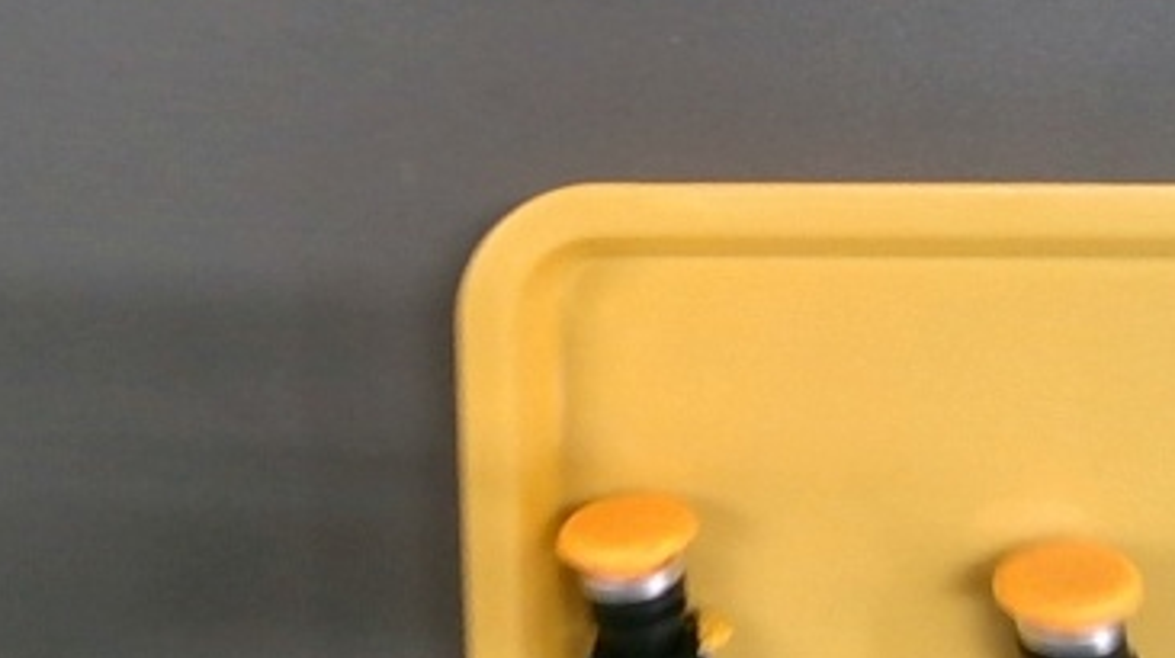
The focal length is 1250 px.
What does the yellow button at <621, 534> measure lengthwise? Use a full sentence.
At its longest, the yellow button at <621, 534> measures roughly 3.9 centimetres.
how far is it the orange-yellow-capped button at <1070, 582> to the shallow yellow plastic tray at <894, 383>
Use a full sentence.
From the orange-yellow-capped button at <1070, 582> to the shallow yellow plastic tray at <894, 383> it is 7.2 centimetres.
